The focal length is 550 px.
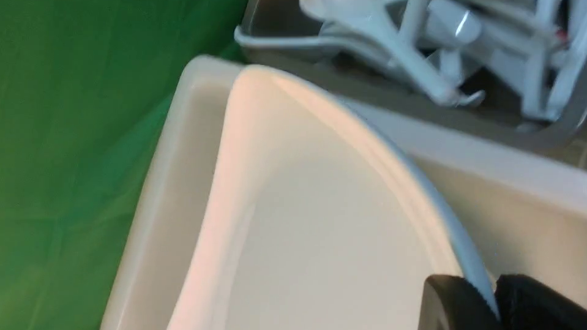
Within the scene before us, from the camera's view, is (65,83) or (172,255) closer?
(65,83)

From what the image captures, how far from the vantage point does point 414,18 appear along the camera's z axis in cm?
40.5

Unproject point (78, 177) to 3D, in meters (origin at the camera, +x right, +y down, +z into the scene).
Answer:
(-0.177, 0.010, 0.447)

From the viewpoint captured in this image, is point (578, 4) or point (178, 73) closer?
point (578, 4)

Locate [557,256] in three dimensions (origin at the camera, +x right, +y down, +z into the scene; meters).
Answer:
(0.184, 0.064, 0.398)

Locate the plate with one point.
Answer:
(309, 247)

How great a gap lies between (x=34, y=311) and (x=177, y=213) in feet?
0.48

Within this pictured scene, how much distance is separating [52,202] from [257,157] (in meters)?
0.25

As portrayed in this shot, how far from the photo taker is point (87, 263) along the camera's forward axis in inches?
18.90

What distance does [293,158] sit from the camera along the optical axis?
0.843ft

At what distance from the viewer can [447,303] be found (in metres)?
0.10

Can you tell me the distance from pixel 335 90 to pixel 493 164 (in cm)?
17.2

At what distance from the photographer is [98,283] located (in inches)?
19.55

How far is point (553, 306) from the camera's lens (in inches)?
4.02

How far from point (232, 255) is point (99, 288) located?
28.5 cm

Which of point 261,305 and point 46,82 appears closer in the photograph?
point 261,305

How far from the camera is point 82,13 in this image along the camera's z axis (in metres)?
0.41

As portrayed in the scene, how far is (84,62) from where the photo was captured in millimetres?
420
